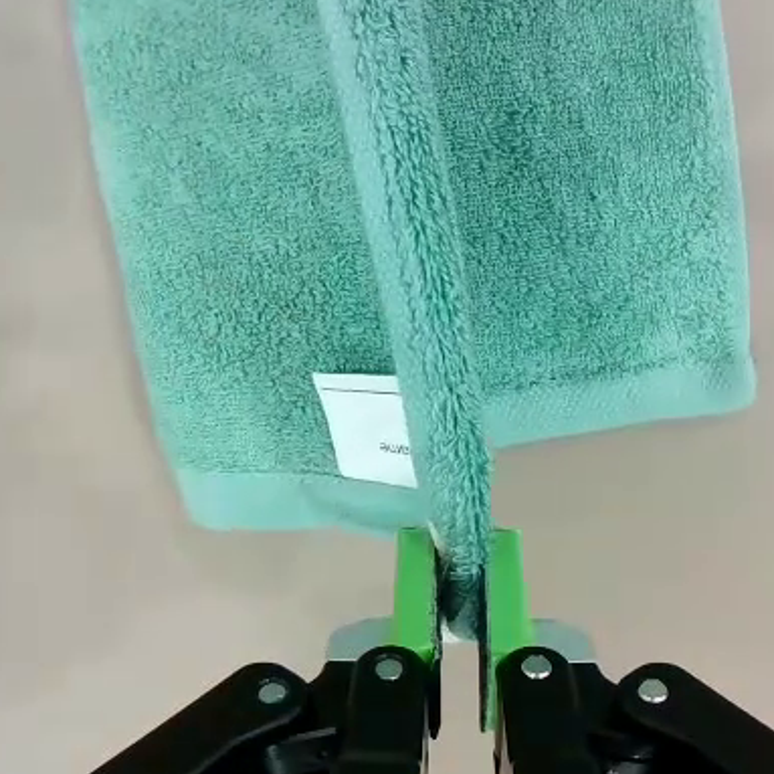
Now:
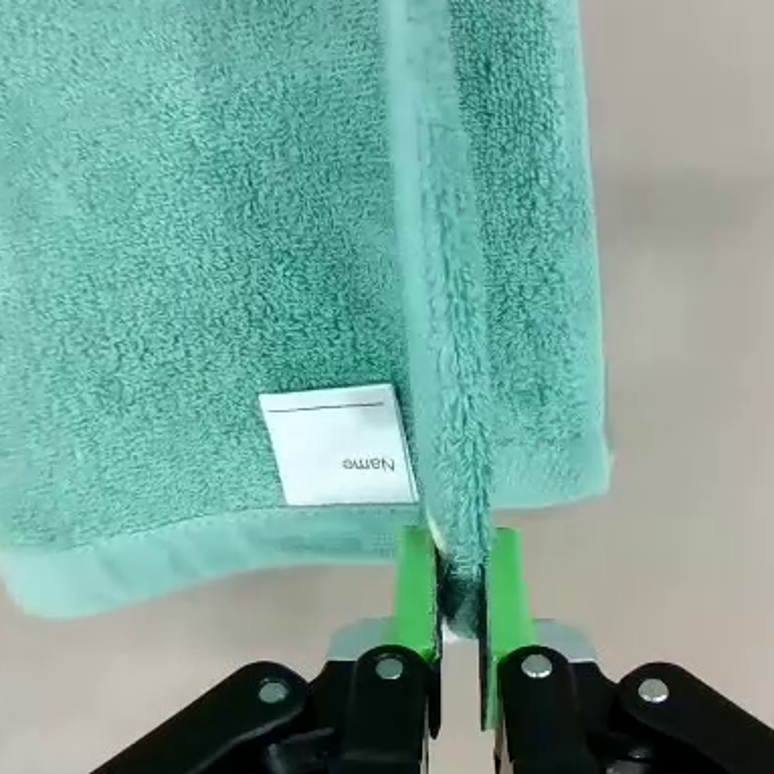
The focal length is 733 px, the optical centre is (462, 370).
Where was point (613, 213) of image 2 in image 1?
[757, 173]
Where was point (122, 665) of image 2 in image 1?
[335, 569]
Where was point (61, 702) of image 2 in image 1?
[270, 609]
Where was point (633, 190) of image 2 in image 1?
[771, 155]
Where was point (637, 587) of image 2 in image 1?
out of view
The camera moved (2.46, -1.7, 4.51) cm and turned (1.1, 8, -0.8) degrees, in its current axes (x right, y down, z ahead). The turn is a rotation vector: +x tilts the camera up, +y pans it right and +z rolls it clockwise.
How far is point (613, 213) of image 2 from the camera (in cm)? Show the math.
In image 1: (757, 173)
Lens distortion: too large to triangulate
Estimated depth ≈ 17.6 cm
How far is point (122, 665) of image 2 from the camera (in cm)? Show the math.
In image 1: (335, 569)
Lens distortion: too large to triangulate
Estimated depth ≈ 20.0 cm
